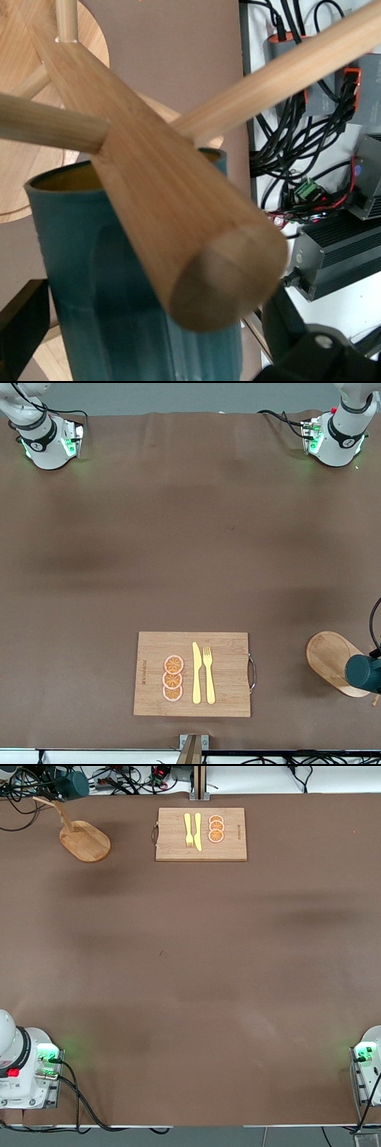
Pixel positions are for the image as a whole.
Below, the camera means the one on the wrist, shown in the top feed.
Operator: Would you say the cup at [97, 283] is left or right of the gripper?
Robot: Left
